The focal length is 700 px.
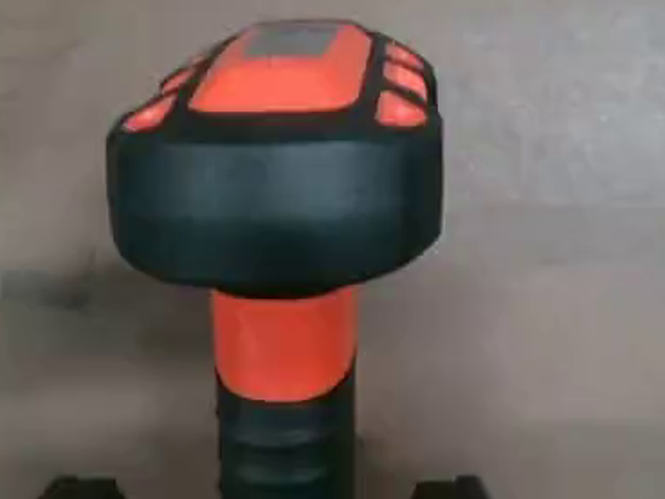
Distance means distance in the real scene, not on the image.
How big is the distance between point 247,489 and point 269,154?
74 millimetres

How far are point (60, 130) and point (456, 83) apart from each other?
12.3 centimetres

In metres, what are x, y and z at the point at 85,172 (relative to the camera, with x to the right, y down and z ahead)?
(-0.077, -0.024, 0.217)

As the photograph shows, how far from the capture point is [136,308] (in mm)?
219

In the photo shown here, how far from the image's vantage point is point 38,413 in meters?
0.22

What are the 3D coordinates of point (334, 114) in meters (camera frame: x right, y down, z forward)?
(0.000, -0.025, 0.129)

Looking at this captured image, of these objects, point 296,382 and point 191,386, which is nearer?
point 296,382

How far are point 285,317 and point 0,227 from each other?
0.418ft

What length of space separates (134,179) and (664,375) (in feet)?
0.55

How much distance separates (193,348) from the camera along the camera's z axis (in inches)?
8.59

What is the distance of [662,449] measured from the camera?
0.21m

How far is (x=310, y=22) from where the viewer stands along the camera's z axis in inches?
7.89

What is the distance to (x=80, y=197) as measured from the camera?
218 millimetres

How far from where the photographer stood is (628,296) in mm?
210

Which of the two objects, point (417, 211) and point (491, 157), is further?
point (491, 157)

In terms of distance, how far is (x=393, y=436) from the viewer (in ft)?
0.71

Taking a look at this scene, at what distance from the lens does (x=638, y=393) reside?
21.1 centimetres

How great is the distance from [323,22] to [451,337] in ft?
0.33

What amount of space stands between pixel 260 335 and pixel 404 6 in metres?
0.12

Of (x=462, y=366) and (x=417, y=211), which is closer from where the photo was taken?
(x=417, y=211)

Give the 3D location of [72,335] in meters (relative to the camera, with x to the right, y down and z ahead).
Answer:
(-0.083, 0.028, 0.220)
